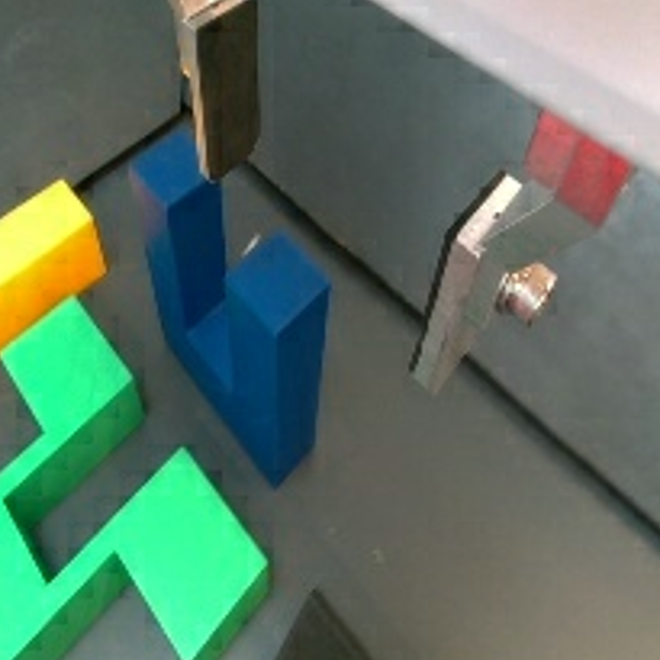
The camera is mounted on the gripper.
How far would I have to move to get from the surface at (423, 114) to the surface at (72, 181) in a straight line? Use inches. 9.7 in
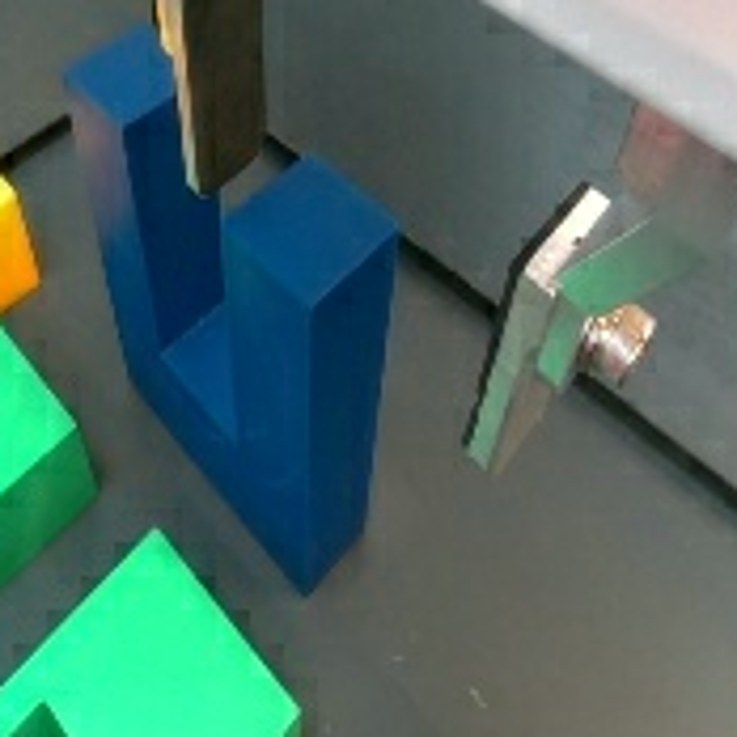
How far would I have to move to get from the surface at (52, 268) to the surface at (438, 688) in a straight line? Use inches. 8.2 in
